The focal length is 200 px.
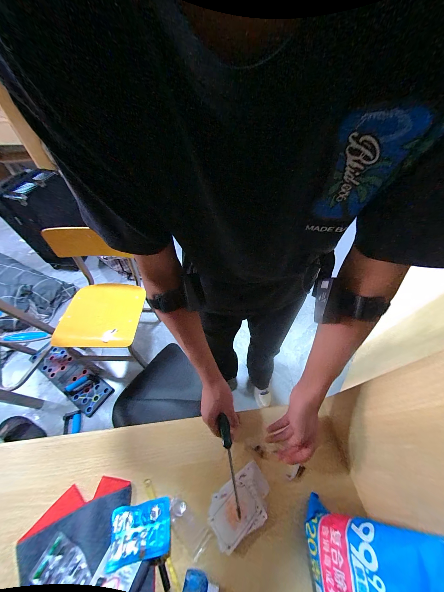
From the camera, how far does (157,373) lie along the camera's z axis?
112.8cm

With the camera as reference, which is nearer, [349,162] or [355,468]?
[349,162]

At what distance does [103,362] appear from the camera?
1222mm

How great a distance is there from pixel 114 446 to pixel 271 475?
0.329 meters

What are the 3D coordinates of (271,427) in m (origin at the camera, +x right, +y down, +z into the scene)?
(0.104, 0.275, 0.415)

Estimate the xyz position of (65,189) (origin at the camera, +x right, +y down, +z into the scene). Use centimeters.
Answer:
(-103.5, -70.4, 131.4)

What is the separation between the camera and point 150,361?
114.0cm

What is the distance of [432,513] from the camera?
0.830 ft

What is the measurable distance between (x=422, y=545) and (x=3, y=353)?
178.0cm

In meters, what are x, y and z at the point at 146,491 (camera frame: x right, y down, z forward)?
(-0.144, 0.373, 0.378)

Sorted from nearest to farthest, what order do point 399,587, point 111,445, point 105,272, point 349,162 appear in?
point 349,162, point 399,587, point 111,445, point 105,272

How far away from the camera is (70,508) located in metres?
0.361

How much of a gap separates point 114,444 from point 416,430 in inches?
20.80

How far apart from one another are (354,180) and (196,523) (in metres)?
0.569

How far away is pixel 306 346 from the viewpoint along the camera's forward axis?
1.325m

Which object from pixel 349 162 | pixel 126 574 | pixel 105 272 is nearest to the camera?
pixel 349 162

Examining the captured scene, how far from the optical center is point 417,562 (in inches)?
8.70

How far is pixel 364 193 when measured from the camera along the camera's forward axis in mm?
199

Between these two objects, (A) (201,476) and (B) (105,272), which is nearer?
(A) (201,476)

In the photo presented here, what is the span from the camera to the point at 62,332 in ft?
2.991

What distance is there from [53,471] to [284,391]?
41.34 inches

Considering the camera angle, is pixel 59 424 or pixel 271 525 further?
pixel 59 424

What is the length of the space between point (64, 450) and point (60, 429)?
0.824 metres
